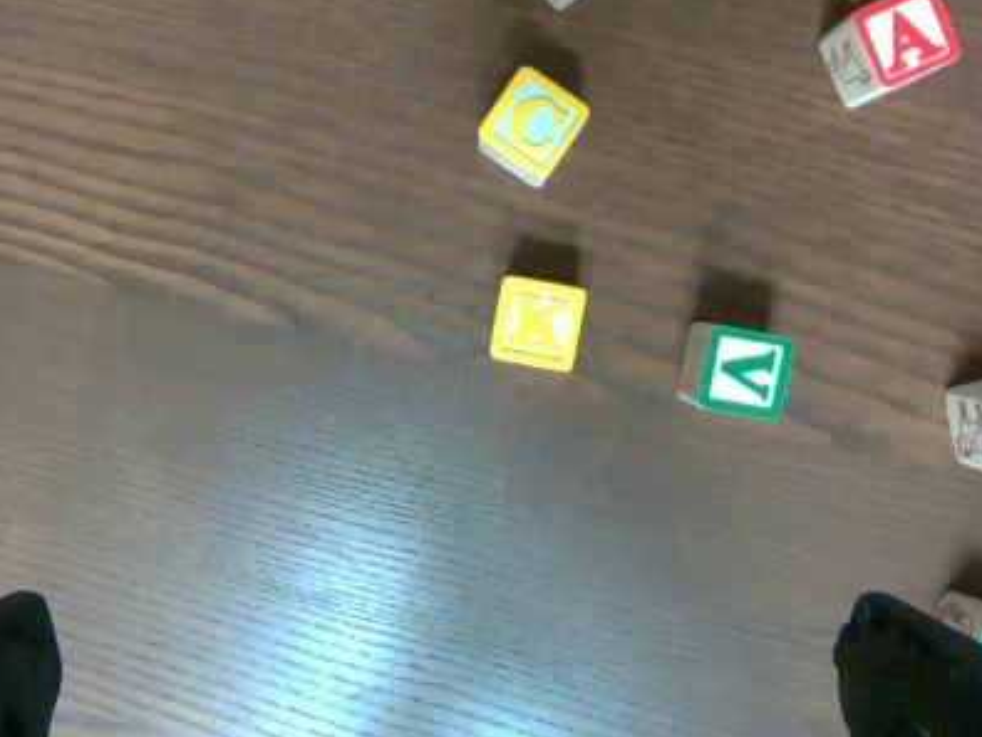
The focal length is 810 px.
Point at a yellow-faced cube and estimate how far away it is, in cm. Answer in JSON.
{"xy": [536, 120], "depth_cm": 28.5}
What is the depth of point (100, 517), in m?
0.34
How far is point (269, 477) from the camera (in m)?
0.33
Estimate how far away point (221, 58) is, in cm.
31.9
